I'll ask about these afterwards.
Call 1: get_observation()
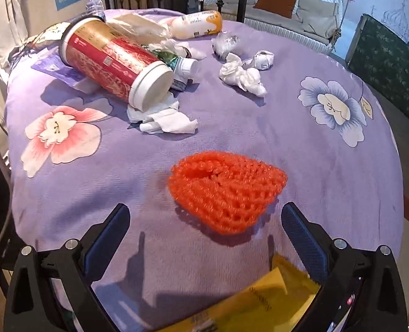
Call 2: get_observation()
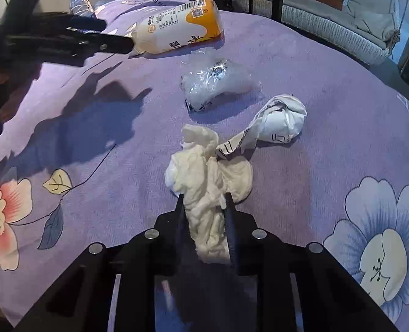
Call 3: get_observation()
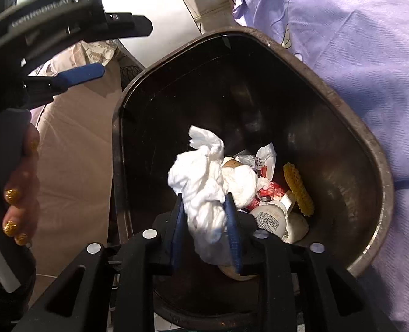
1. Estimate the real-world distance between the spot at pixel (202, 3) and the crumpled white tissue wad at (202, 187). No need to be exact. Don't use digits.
one hundred thirty-four centimetres
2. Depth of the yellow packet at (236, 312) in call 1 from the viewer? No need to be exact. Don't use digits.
nine centimetres
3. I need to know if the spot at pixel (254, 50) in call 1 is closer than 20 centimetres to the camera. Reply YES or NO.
NO
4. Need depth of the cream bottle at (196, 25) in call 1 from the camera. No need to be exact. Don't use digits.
thirty-two centimetres
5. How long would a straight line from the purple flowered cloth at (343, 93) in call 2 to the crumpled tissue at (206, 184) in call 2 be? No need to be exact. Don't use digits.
sixteen centimetres
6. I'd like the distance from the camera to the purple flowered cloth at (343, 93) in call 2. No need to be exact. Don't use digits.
thirteen centimetres
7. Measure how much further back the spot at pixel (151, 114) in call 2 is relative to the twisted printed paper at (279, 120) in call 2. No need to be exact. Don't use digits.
five centimetres
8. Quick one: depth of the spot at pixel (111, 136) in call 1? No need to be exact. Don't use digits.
twenty centimetres
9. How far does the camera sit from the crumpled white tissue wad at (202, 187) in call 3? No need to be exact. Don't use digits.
twelve centimetres
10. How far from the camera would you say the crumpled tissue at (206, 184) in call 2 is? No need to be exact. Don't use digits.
twelve centimetres
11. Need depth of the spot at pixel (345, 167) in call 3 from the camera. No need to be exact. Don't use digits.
twelve centimetres
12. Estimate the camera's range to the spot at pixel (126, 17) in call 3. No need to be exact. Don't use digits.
eight centimetres
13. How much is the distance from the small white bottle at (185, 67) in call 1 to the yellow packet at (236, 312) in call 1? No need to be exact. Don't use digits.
twenty-six centimetres
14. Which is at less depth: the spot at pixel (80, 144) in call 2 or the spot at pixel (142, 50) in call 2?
the spot at pixel (80, 144) in call 2
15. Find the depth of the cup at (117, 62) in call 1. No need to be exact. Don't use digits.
sixteen centimetres
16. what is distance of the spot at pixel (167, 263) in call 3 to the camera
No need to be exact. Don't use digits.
seven centimetres
